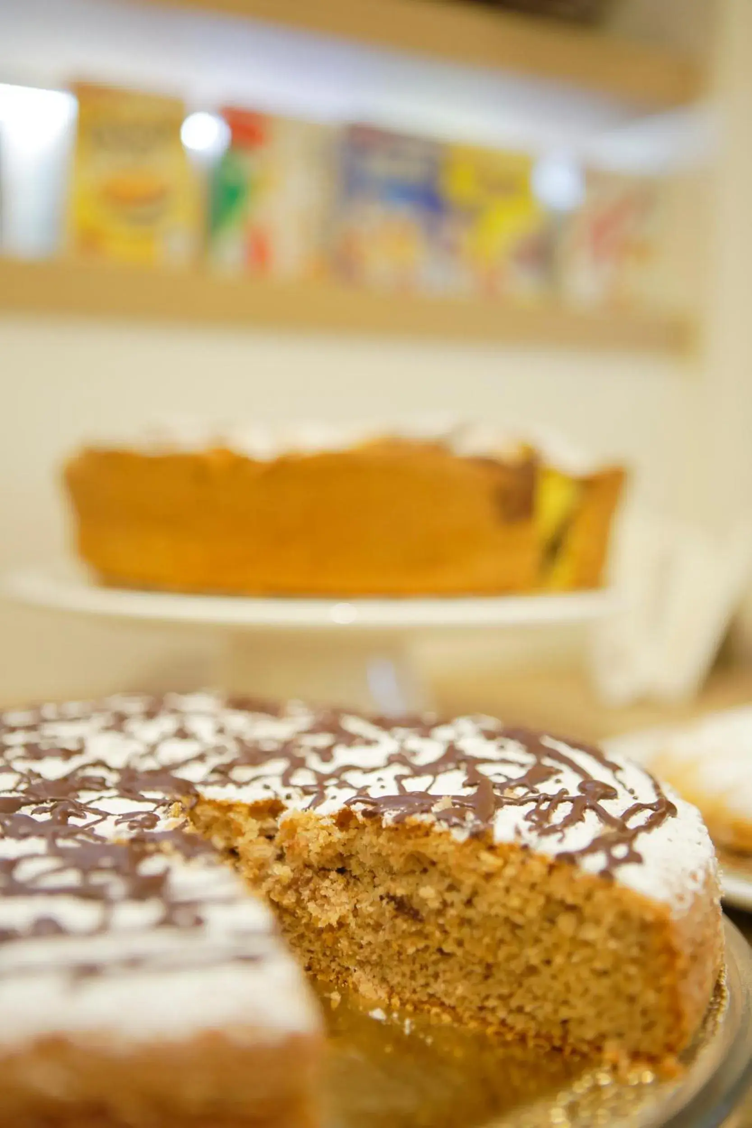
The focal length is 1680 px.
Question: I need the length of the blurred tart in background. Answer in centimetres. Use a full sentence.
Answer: At full length, the blurred tart in background measures close to 25.0 cm.

